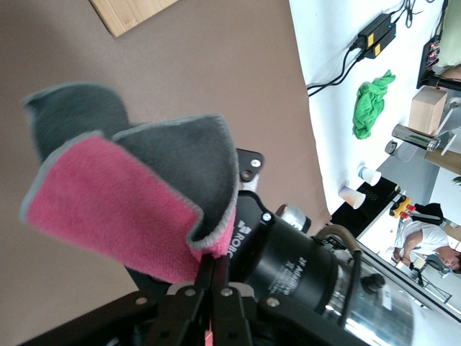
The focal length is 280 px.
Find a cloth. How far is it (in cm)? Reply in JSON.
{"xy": [370, 94], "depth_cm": 95.4}
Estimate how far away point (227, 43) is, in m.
0.540
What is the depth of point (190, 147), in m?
0.184
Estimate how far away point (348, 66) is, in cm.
82.0
